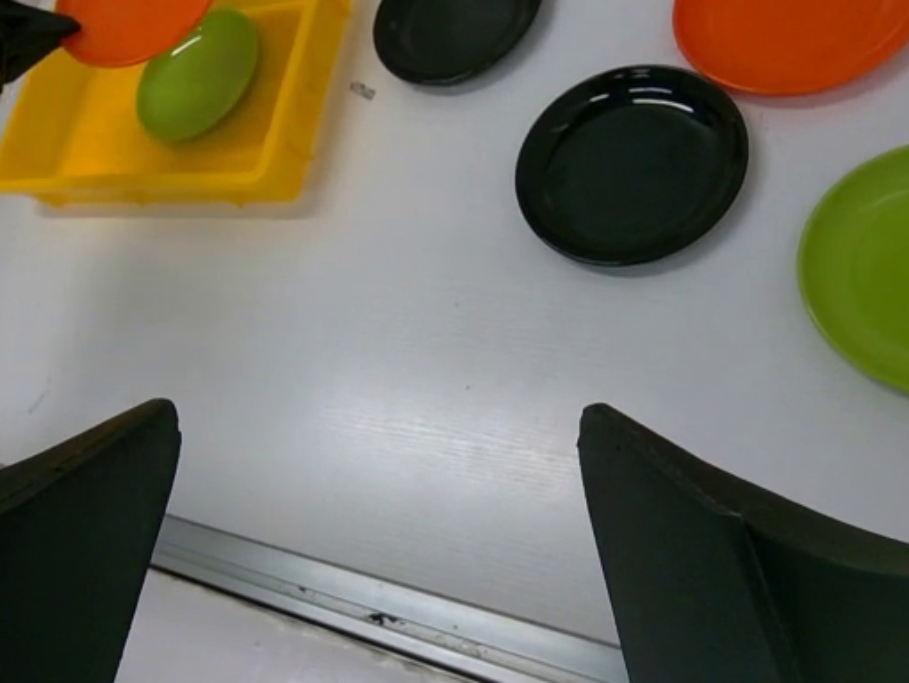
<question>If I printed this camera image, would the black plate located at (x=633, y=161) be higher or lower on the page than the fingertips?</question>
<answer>Higher</answer>
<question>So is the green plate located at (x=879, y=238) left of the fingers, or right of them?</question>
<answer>Right</answer>
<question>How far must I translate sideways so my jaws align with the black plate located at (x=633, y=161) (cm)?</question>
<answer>Right: 16.2 centimetres</answer>
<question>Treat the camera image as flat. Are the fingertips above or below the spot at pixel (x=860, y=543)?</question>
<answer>Above</answer>
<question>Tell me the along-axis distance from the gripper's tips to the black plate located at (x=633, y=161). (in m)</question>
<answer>0.315 metres</answer>
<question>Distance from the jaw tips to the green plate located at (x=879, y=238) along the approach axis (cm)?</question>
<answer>21.6 centimetres</answer>
